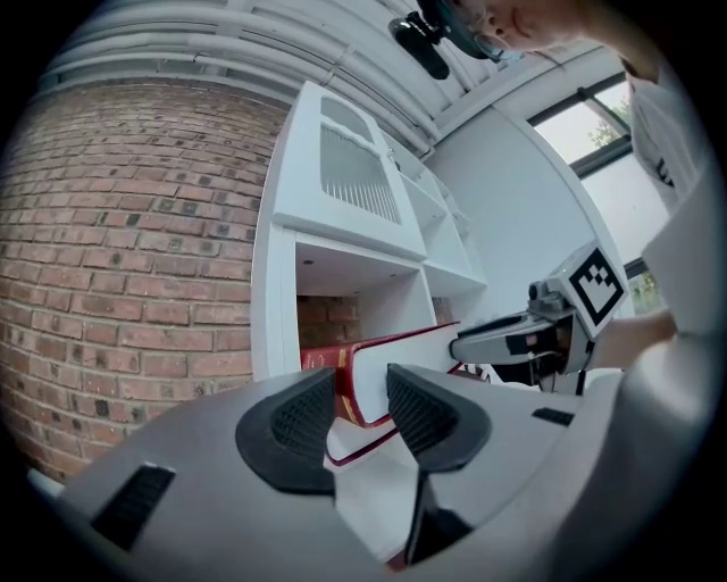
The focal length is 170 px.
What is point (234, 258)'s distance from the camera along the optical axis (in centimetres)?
39.3

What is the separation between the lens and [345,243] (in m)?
0.24

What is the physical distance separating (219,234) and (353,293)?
411mm

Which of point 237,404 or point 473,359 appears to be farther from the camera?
point 473,359

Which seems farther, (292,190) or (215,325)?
(215,325)

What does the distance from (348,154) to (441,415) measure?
1.402 ft

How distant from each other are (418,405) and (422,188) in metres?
0.96

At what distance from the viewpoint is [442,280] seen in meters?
0.53

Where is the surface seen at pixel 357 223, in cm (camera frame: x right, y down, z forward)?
(-0.8, -9.4, 24.0)

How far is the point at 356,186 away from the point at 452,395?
0.32 m

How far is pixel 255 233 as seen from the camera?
446mm

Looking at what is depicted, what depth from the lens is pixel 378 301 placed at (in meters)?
0.43

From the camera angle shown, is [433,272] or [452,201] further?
[452,201]

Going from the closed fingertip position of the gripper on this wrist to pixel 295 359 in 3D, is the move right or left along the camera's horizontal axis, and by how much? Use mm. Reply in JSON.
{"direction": "left", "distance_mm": 71}

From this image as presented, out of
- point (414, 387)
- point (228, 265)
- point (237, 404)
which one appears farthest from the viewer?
point (228, 265)

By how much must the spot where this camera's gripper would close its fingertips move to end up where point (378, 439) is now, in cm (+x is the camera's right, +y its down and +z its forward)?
(0.9, 10.3, 3.2)

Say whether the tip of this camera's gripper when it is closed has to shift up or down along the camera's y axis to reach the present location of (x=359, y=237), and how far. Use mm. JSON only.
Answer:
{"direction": "up", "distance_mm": 126}

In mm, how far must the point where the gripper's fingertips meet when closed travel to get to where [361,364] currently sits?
9

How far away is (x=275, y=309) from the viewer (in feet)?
0.50

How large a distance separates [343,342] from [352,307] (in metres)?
0.12

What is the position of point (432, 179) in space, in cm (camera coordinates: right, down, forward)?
(35.7, -55.9, 75.8)

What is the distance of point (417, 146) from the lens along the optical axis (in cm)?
116.0

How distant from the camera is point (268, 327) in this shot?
0.14 m

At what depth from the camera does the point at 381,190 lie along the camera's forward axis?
0.33 meters

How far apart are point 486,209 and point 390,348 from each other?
1226 millimetres

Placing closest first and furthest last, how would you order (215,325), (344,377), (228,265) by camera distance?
(344,377) < (215,325) < (228,265)

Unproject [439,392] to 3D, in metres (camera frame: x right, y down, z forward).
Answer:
(0.037, 0.052, 0.072)
